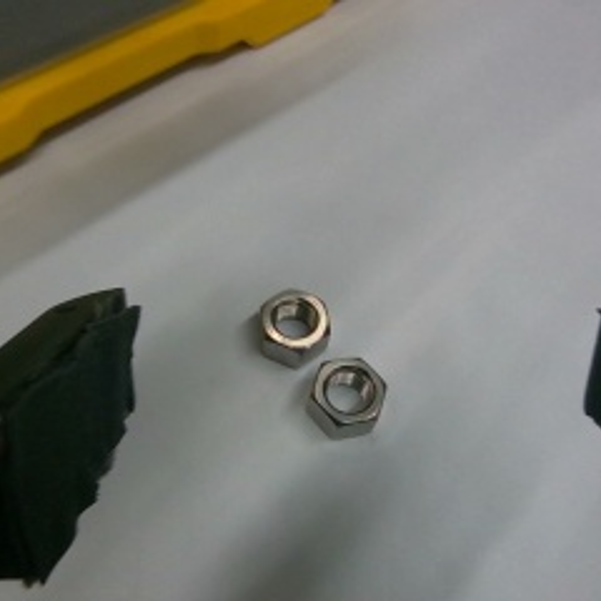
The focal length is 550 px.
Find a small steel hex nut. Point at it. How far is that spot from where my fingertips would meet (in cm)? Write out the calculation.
Where the fingertips would meet: pixel (356, 337), depth ≈ 11.4 cm
Small steel hex nut: pixel (344, 371), depth ≈ 16.7 cm
Ahead = object depth − fingertip depth = 16.7 − 11.4 = 5.3 cm
Right of the fingertips ≈ 0.1 cm
Down from the fingertips ≈ 1.4 cm
Distance = √(ahead² + right² + down²) = √(5.3² + 0.1² + 1.4²) = 5.5 cm
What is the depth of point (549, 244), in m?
0.21
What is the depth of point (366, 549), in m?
0.15
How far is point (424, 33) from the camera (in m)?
0.28
